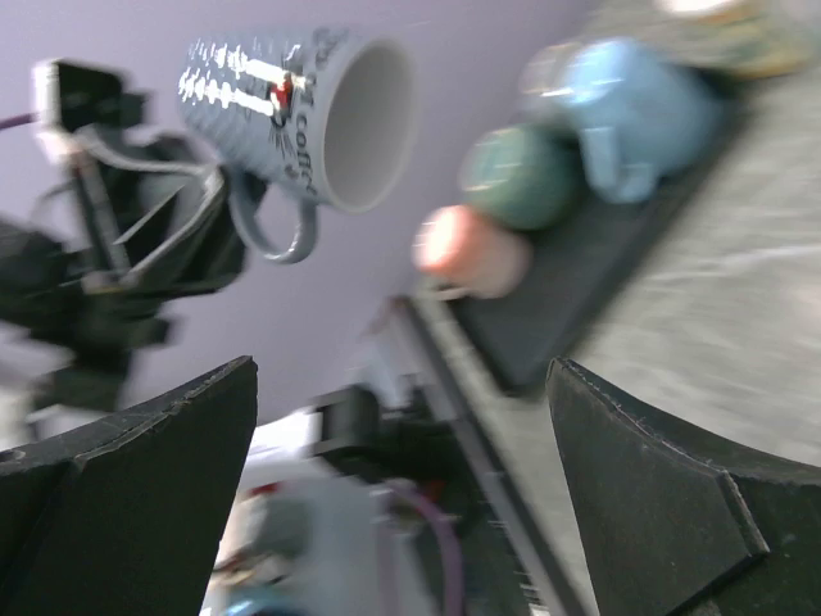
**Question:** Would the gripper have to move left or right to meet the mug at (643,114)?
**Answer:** Pretty sure it's right.

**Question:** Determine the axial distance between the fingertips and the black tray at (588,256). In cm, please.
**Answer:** The black tray at (588,256): 27.2 cm.

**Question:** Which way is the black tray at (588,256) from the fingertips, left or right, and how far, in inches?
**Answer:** Best guess: 6.6 in to the right.

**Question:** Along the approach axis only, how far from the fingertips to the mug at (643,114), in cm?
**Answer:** I'd say 29.3 cm.

